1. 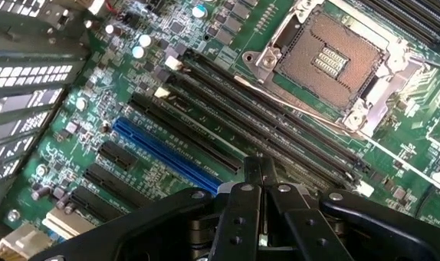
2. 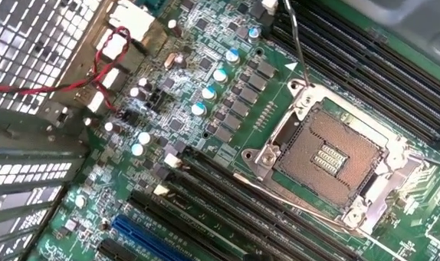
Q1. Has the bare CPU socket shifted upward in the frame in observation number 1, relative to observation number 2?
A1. yes

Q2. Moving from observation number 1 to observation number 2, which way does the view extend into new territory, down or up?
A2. up

